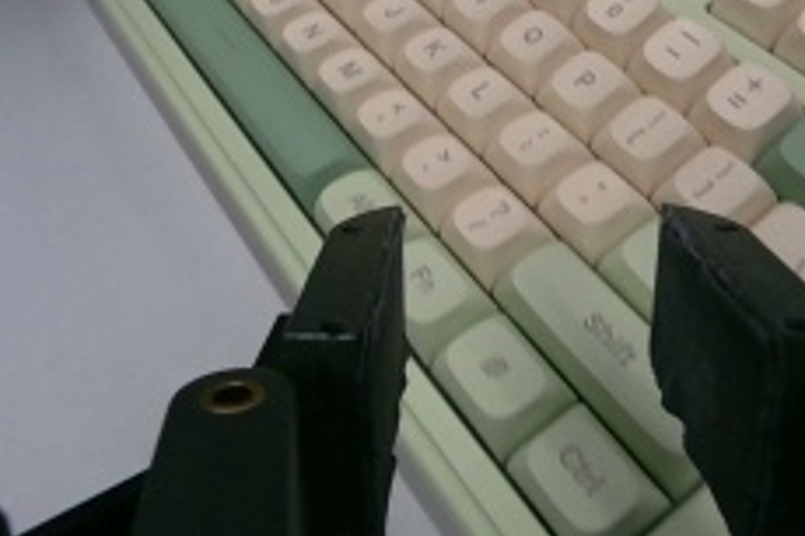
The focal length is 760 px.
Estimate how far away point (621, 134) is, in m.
0.16
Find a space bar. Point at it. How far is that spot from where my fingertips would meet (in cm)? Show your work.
Where the fingertips would meet: at (524, 261), depth ≈ 11.2 cm
Space bar: at (292, 131), depth ≈ 17.7 cm
Ahead = object depth - fingertip depth = 17.7 - 11.2 = 6.5 cm
Right of the fingertips ≈ -4.9 cm
Down from the fingertips ≈ -2.6 cm
Straight-line distance = √(ahead² + right² + down²) = √(6.5² + (-4.9)² + (-2.6)²) = 8.5 cm
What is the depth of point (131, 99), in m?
0.23
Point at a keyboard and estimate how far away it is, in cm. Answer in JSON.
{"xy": [453, 26], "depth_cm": 19.1}
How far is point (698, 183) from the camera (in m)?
0.15
